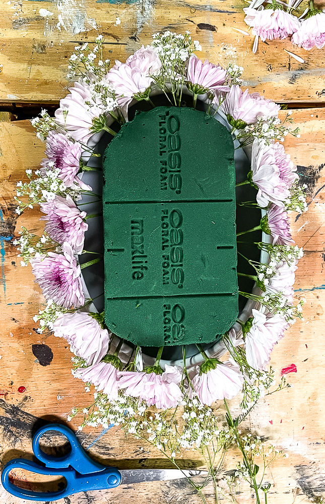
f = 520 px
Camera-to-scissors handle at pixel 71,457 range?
49.2 cm
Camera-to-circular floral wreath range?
39.4 cm
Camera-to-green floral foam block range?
41.6 cm
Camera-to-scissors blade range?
50.8 cm
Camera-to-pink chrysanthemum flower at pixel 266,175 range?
39.3 cm
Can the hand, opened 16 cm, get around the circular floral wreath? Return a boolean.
false
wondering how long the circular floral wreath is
32.2 cm
